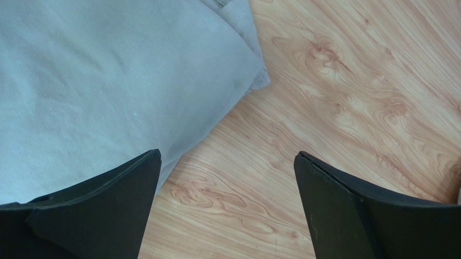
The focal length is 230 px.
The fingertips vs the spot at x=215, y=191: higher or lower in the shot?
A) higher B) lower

A)

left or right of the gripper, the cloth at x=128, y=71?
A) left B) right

A)

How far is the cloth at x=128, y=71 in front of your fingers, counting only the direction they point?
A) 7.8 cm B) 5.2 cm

A)

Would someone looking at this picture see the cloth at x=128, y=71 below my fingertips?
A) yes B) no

B)

